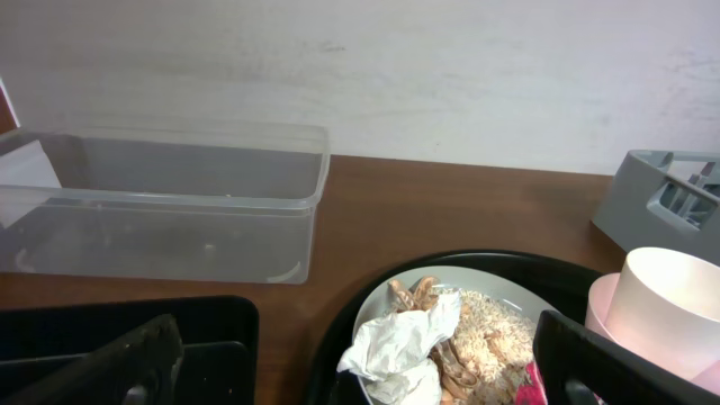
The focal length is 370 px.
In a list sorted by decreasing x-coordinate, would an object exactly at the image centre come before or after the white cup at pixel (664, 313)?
after
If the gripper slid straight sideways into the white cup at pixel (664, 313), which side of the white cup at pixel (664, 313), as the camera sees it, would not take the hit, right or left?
right
